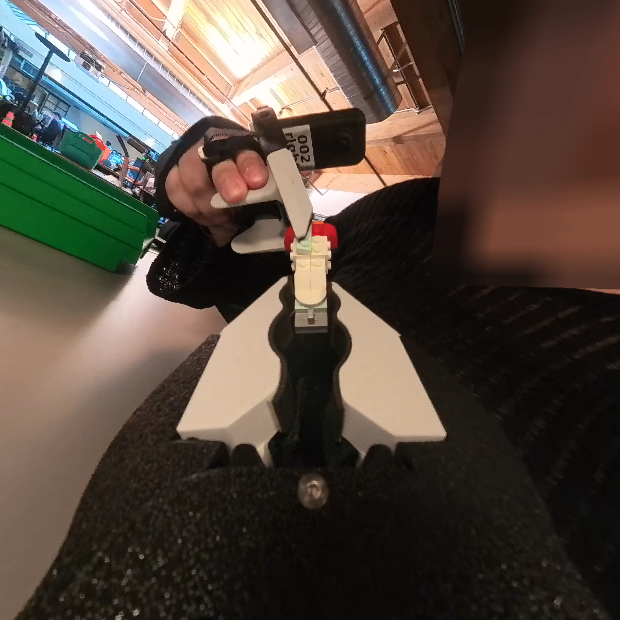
> Can you tell if the spot at pixel (274, 38) is more than 50 inches away from the camera? Yes or no?
Yes
> Tell me the distance from the viewpoint to the spot at pixel (164, 64). No need to be exact.
166 inches
> Give me the range from the camera to the spot at pixel (282, 292). No need to be exact.
5 inches
> Give the range difference of the spot at pixel (225, 155) relative to the spot at pixel (159, 411). No need to be exact.
4 inches
> Camera-to-spot at pixel (449, 51) range? No need to be exact.
83 inches
> need distance the spot at pixel (164, 64) to the spot at pixel (93, 616)
No need to be exact.
246 inches
> what's the real distance the spot at pixel (225, 155) to the spot at pixel (282, 292)
No need to be exact.
5 inches
